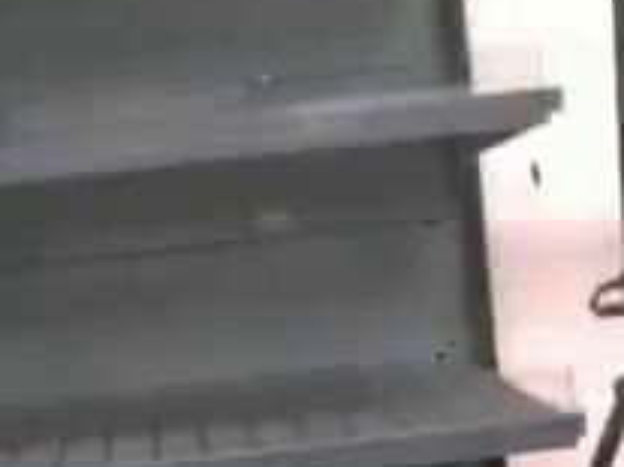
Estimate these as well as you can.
Looking at point [556, 97] and point [556, 167], the camera sits closer to point [556, 97].
Of point [363, 456] and point [387, 396], nearest the camera position is point [363, 456].
The depth of point [97, 119] is 4.7 feet.
From the viewpoint of this photo, point [40, 326] is 4.6 feet away.
As far as I can tell, point [128, 323] is 4.7 feet from the camera.
